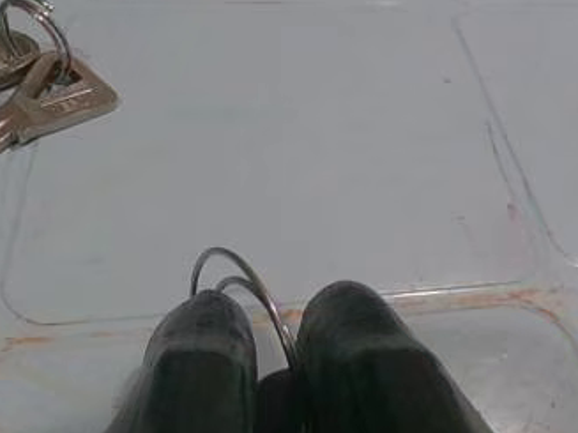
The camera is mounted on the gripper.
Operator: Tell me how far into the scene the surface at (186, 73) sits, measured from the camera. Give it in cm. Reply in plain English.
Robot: 18.1 centimeters from the camera.
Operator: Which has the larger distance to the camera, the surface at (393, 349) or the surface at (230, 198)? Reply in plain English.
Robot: I'd go with the surface at (230, 198).
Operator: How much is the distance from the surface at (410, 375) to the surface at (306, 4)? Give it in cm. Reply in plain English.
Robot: Somewhere around 16.5 centimeters.
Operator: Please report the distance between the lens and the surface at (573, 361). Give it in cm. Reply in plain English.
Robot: I'd estimate 12.9 centimeters.
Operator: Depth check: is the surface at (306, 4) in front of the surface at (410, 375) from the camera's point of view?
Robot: no
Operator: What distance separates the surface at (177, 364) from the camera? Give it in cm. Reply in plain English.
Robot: I'd say 7.8 centimeters.
